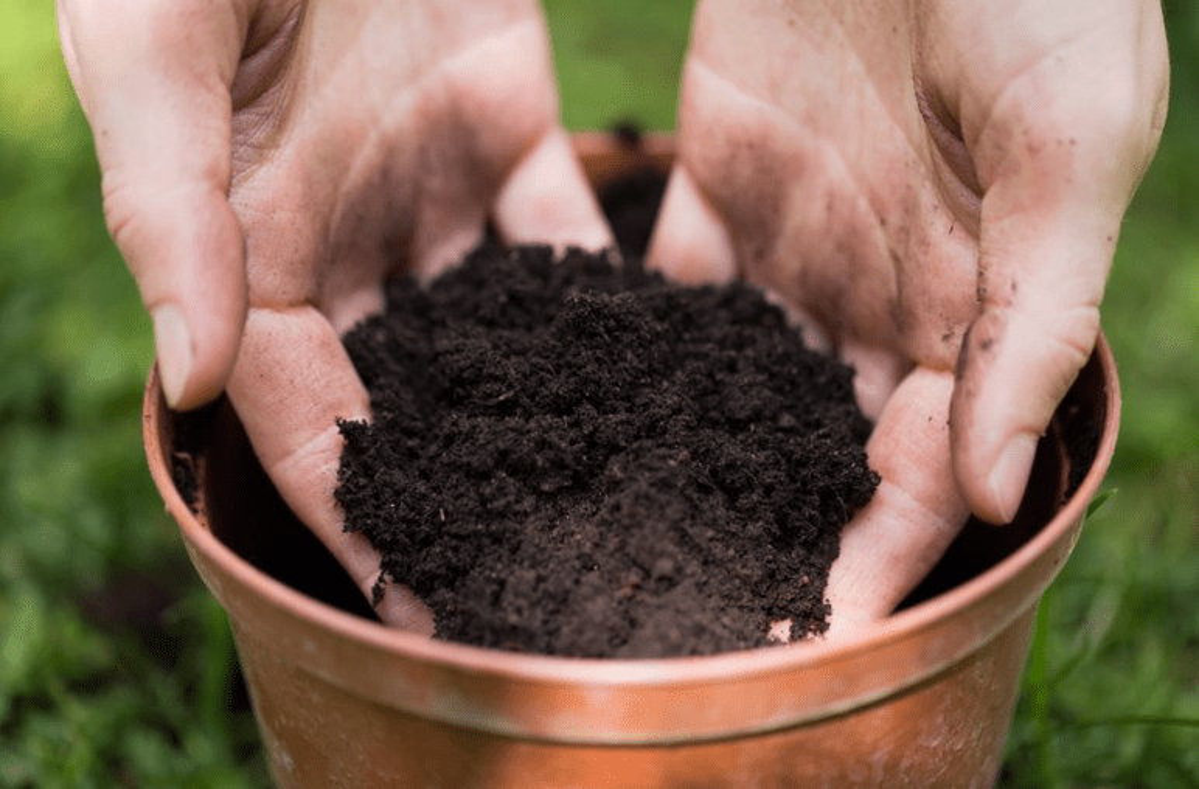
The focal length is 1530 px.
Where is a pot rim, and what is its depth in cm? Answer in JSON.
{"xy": [648, 670], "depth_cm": 30.7}
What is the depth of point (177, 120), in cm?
34.6
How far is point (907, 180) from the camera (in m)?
0.44
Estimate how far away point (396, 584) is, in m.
0.39
